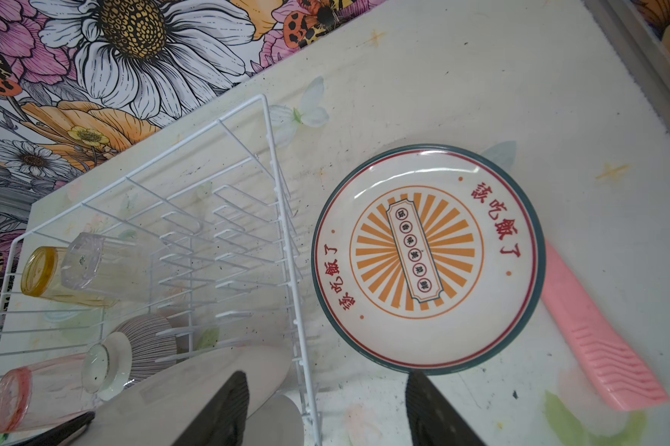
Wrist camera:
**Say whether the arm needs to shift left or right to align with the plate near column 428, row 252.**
Right for the plate near column 428, row 252.

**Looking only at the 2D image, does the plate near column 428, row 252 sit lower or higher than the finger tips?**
The plate near column 428, row 252 is higher in the 2D image.

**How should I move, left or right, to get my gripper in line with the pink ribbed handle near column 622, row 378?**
Should be right.

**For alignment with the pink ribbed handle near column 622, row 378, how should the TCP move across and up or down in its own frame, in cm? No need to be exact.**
It's 21 cm to the right and 7 cm down in the gripper's frame.

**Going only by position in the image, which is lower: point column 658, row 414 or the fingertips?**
Point column 658, row 414 is lower in the image.

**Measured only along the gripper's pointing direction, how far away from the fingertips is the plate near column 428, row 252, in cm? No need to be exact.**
Still 15 cm.

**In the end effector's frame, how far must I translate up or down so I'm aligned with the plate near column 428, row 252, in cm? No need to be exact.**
The gripper's vertical error to the plate near column 428, row 252, expressed in its own frame, is 3 cm down.

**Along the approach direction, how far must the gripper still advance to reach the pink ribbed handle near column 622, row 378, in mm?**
It's 55 mm.

